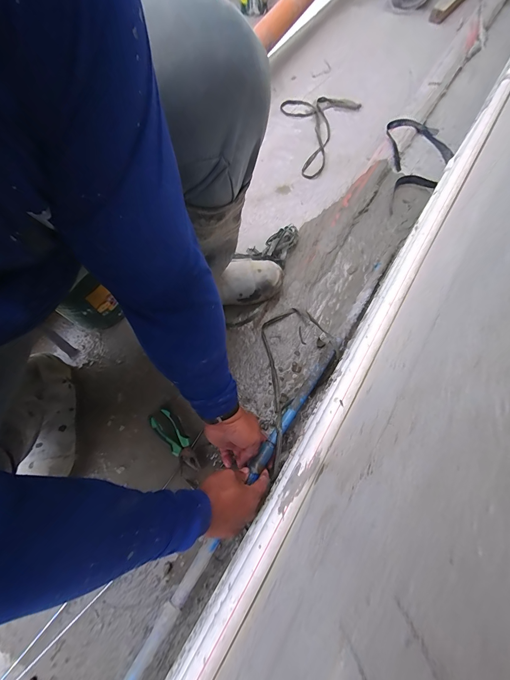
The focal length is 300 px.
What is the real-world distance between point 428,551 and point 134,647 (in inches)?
25.39

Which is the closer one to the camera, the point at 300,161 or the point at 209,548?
the point at 209,548

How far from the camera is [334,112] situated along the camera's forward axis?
0.967 metres

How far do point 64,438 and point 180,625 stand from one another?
0.387 meters

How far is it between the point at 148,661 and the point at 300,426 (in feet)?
1.349

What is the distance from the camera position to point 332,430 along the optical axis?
361mm

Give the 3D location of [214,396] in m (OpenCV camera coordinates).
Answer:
(-0.061, 0.084, 0.442)

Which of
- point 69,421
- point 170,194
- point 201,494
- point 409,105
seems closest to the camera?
point 170,194

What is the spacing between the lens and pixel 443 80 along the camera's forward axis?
36.03 inches

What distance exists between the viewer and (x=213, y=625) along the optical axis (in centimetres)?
29.4

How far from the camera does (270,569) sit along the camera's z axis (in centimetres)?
30.9

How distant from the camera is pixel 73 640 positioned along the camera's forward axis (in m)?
0.493

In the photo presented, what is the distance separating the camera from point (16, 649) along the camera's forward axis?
496mm

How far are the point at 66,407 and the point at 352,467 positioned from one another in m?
0.590

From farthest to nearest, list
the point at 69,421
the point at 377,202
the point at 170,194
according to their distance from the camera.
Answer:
the point at 377,202
the point at 69,421
the point at 170,194

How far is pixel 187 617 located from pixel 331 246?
2.707 ft

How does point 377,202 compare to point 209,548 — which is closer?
point 209,548

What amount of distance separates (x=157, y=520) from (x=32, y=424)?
0.260m

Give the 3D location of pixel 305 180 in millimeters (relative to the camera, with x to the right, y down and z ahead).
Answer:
(148, -470, 871)

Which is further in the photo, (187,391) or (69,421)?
(69,421)

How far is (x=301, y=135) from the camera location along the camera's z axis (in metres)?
0.934

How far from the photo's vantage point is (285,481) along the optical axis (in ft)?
1.192

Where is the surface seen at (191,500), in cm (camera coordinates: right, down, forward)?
(-8.6, 21.7, 40.1)
